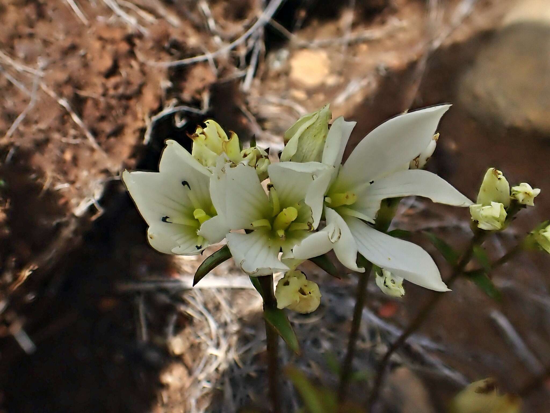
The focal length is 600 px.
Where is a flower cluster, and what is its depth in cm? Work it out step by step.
Pixel: (300, 200)
Opposite edges: (138, 203), (534, 193)
Apparent span = sqrt((534 - 138)^2 + (203 - 193)^2) = 396 px
Actual span ≈ 7.3 cm
Depth = focal length * actual span / apparent span = 600 * 7.3 / 396 = 11.1 cm
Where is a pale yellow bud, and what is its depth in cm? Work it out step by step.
Pixel: (307, 137)
Opposite edges: (284, 161), (329, 107)
Apparent span = sqrt((329 - 284)^2 + (161 - 107)^2) = 70 px
Actual span ≈ 1.3 cm
Depth = focal length * actual span / apparent span = 600 * 1.3 / 70 = 11.1 cm
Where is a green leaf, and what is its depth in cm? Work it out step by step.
Pixel: (282, 327)
Opposite edges: (254, 285), (299, 353)
Apparent span = sqrt((299 - 254)^2 + (353 - 285)^2) = 82 px
Actual span ≈ 1.5 cm
Depth = focal length * actual span / apparent span = 600 * 1.5 / 82 = 11.0 cm
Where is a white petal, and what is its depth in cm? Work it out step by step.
Pixel: (408, 189)
Opposite edges: (357, 194), (471, 201)
Apparent span = sqrt((471 - 357)^2 + (201 - 194)^2) = 114 px
Actual span ≈ 2.2 cm
Depth = focal length * actual span / apparent span = 600 * 2.2 / 114 = 11.6 cm
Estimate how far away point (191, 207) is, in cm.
11.8
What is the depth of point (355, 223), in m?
0.120
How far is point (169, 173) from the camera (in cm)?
11.1
